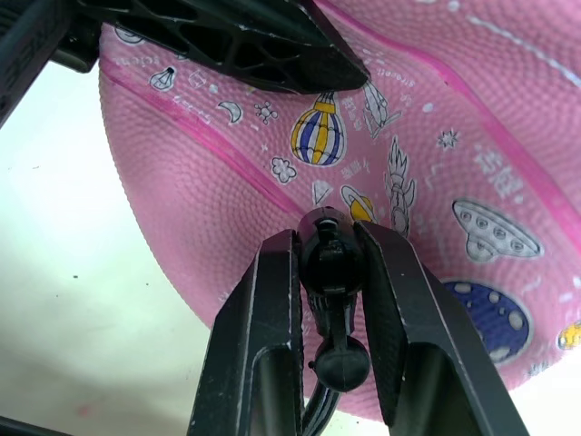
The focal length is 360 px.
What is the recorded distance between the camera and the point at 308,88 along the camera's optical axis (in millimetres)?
108

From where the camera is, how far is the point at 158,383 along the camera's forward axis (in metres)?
0.181

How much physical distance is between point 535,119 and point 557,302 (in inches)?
1.64

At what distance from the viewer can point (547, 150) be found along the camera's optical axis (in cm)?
7.9

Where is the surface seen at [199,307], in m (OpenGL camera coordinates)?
(-0.031, -0.031, -0.120)

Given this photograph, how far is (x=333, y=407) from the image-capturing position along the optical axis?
96 millimetres

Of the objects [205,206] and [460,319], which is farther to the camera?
[205,206]

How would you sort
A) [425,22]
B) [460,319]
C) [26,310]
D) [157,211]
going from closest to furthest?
[460,319] < [425,22] < [157,211] < [26,310]

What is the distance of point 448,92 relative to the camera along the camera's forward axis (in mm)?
94

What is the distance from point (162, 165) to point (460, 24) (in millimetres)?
89

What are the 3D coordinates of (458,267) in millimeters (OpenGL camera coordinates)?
(40, -13, -85)

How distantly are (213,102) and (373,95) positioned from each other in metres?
0.049

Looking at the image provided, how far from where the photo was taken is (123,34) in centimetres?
9.8

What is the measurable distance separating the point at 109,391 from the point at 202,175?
0.440ft

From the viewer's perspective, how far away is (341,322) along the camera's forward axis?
87mm

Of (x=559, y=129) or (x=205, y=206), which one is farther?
(x=205, y=206)

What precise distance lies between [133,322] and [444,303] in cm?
16.7

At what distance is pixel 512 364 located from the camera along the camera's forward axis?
0.083 meters

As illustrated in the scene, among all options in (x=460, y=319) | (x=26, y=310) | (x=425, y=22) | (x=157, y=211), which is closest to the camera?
(x=460, y=319)

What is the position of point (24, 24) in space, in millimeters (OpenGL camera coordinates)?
(-56, 40, -75)

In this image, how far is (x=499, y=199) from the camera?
0.082 meters

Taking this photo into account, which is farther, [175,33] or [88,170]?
[88,170]

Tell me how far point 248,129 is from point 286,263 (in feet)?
0.176
